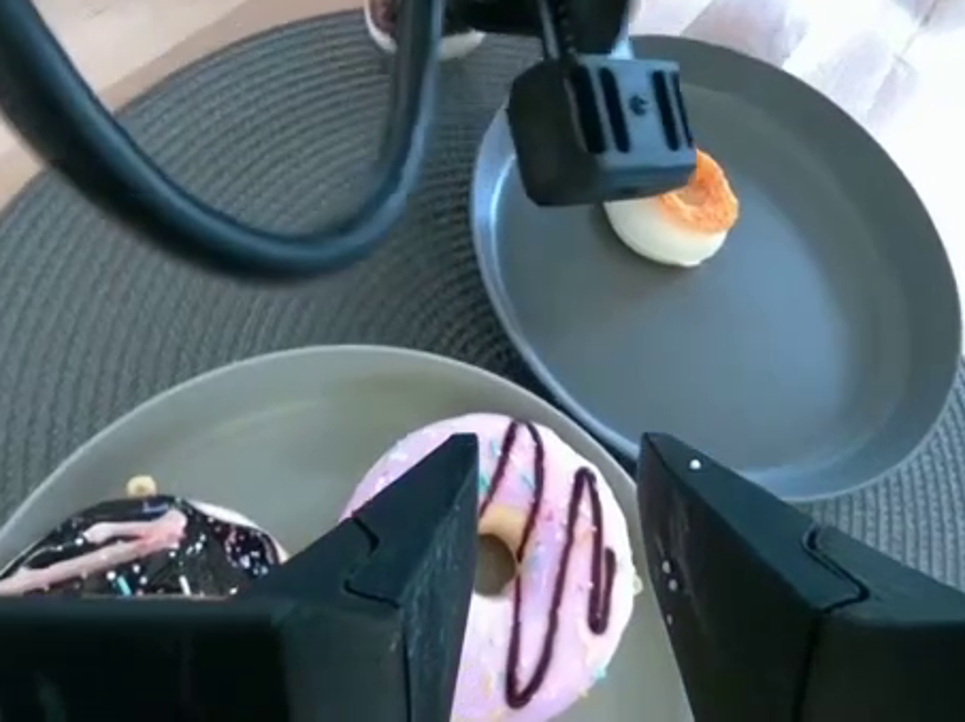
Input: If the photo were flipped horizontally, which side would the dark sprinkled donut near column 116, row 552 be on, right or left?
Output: right
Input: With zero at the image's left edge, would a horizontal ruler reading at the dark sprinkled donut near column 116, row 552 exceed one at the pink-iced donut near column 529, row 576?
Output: no
